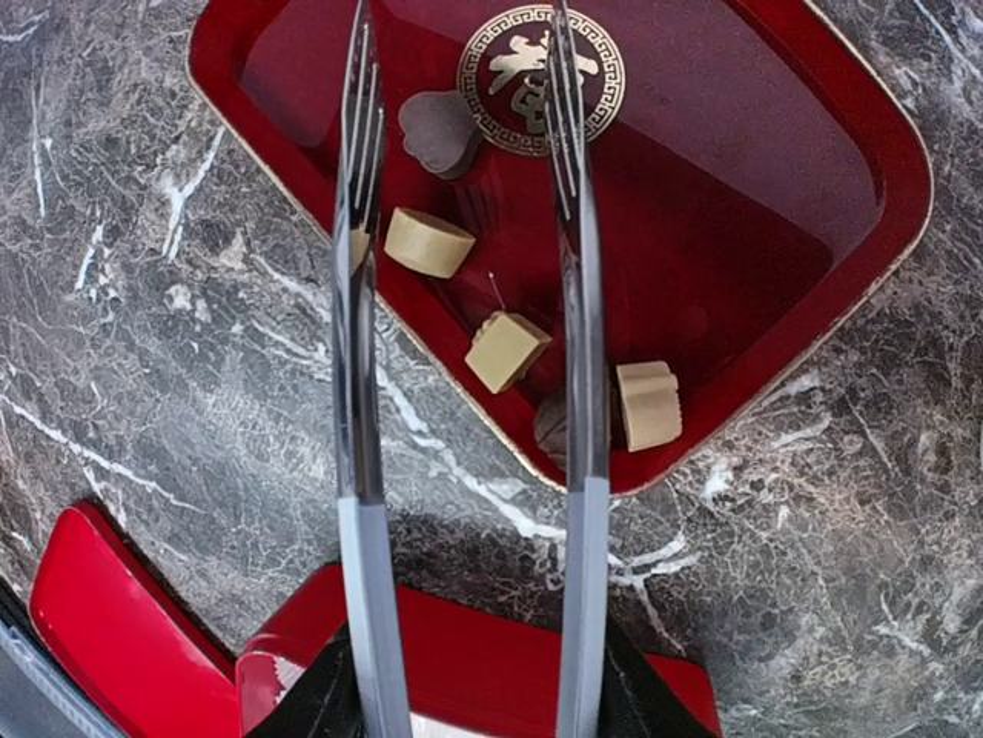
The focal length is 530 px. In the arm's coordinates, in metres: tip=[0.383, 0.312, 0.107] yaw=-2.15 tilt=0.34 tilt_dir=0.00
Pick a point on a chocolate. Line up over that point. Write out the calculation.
Chocolate: pixel (438, 123)
Going straight down, the gripper lands at: (530, 478)
Error right in the image ≈ -0.026 m
Error up in the image ≈ 0.116 m
Image right, in the arm's axes = (cos(yaw), sin(yaw)) = (cos(-2.15), sin(-2.15)) = (-0.547, -0.837)
Image up, in the arm's axes = (-sin(yaw), cos(yaw)) = (0.837, -0.547)
Move = error right · image right + error up · image up = -0.026 · (-0.547, -0.837) + 0.116 · (0.837, -0.547) = (0.111, -0.042) m
Target = tip + move = (0.383, 0.312) + (0.111, -0.042) = (0.494, 0.270) m
Distance to move = √(0.111² + (-0.042)²) = 0.119 m
Lined up before moving (within 0.02 m)? 0.119 ≥ 0.02, so no
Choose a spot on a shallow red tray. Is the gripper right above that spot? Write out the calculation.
Shallow red tray: pixel (762, 176)
Going straight down, the gripper lands at: (530, 478)
Error right in the image ≈ 0.077 m
Error up in the image ≈ 0.104 m
Image right, in the arm's axes = (cos(yaw), sin(yaw)) = (cos(-2.15), sin(-2.15)) = (-0.547, -0.837)
Image up, in the arm's axes = (-sin(yaw), cos(yaw)) = (0.837, -0.547)
Move = error right · image right + error up · image up = 0.077 · (-0.547, -0.837) + 0.104 · (0.837, -0.547) = (0.045, -0.121) m
Target = tip + move = (0.383, 0.312) + (0.045, -0.121) = (0.428, 0.191) m
Distance to move = √(0.045² + (-0.121)²) = 0.129 m
Lined up (within 0.02 m)? 0.129 ≥ 0.02, so no
